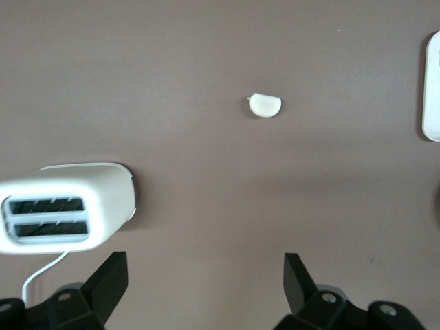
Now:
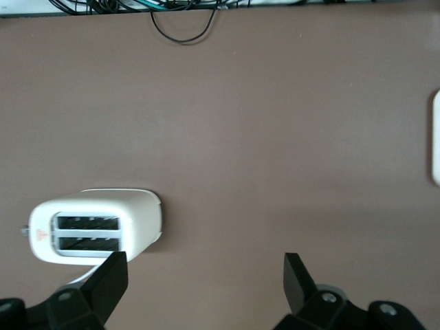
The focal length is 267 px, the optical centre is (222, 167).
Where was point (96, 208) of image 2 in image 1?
[57, 189]
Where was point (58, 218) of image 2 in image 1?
[10, 203]
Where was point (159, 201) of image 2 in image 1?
[130, 175]
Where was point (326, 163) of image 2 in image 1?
[312, 122]
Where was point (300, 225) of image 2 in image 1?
[285, 191]
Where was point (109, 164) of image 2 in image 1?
[69, 136]
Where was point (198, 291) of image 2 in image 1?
[182, 266]
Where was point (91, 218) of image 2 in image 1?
[52, 201]
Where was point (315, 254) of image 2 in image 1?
[302, 219]
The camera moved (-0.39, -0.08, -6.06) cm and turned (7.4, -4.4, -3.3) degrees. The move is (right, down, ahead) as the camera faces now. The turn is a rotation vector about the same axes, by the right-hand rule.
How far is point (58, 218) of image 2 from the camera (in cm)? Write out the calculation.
Match in image 1: (10, 203)
Lens distortion: small
Without the rotation = (10, 203) rotated by (-7.4, 4.4, 3.3) degrees = (35, 224)
Disparity in x = 35 − 58 = -23 px
Pixels from centre = 35 − 222 = -187 px
Depth = (focal length × move right − pixels from centre × move ahead) / disparity = (267 × (-0.39) − (-187) × (-6.06)) / (-23) = (-104.13 − 1133.22) / (-23) = -1237.35 / (-23) = 53.8 cm
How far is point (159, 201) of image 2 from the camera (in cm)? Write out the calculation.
Match in image 1: (130, 175)
Lens distortion: small
Without the rotation = (130, 175) rotated by (-7.4, 4.4, 3.3) degrees = (150, 205)
Disparity in x = 150 − 159 = -9 px, too small to triangulate
Estimated depth ≈ 64.9 cm
